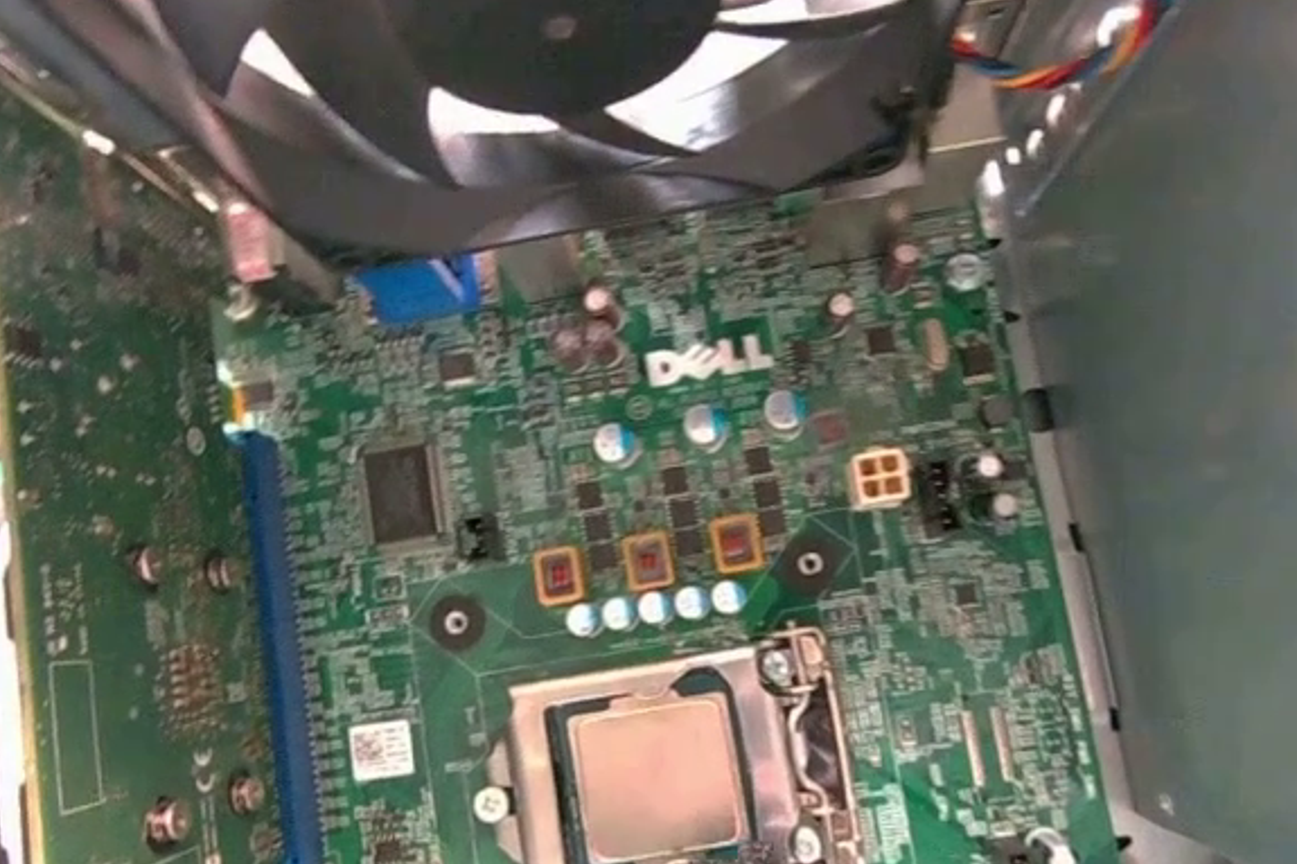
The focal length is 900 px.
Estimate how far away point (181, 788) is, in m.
0.14
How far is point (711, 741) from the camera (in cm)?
17.7
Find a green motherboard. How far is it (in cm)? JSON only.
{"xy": [673, 560], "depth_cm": 18.6}
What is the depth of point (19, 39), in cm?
13.0
